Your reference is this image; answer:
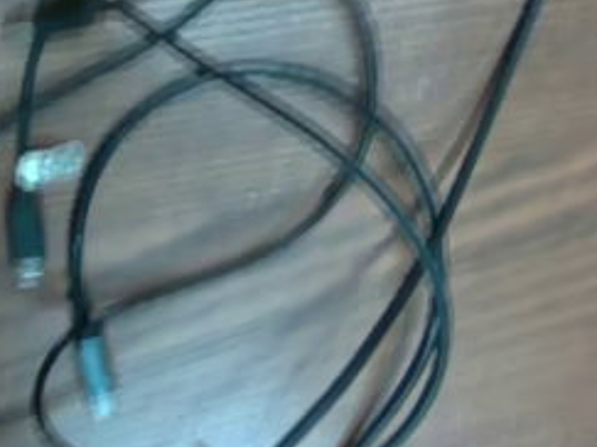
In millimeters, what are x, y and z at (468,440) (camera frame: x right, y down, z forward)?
(61, 82, 320)

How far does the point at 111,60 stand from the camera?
25.6cm

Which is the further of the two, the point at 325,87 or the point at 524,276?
the point at 524,276

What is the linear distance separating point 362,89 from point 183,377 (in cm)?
11.9

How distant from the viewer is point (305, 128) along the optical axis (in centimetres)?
27.7

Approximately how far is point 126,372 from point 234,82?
0.109 m

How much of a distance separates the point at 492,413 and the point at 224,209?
0.129m

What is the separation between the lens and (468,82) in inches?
11.29

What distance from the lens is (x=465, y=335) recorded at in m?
0.309

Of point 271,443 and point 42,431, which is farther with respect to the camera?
point 271,443

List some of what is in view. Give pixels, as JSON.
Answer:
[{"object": "cables", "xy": [30, 234]}]

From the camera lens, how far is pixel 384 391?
30.7cm

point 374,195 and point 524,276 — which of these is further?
point 524,276

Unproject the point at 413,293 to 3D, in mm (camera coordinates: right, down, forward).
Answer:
(39, 25, 300)

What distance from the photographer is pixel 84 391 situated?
11.01 inches

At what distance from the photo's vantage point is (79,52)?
25.3 centimetres

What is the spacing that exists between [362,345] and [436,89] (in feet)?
0.306

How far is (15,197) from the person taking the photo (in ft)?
0.841
